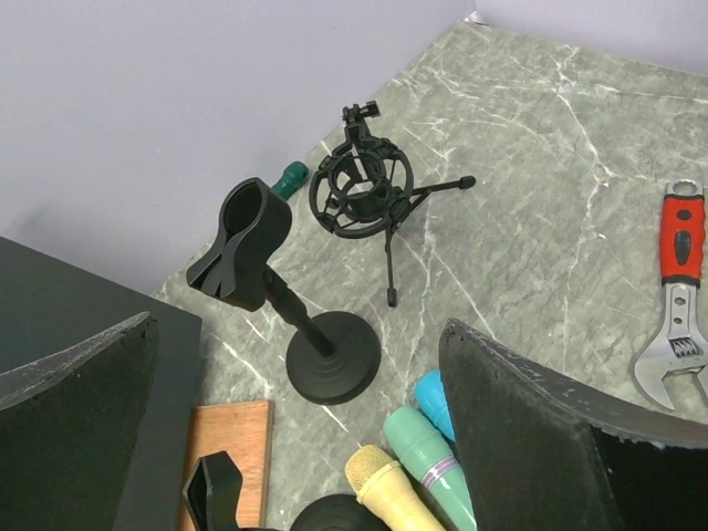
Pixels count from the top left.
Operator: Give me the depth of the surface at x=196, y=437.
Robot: 524 millimetres
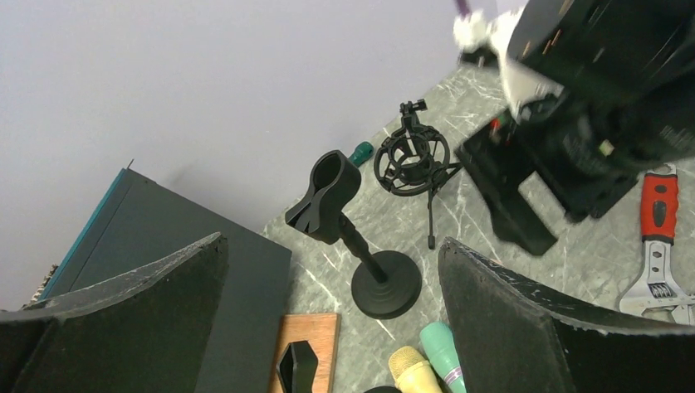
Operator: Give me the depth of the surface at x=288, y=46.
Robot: 609 millimetres
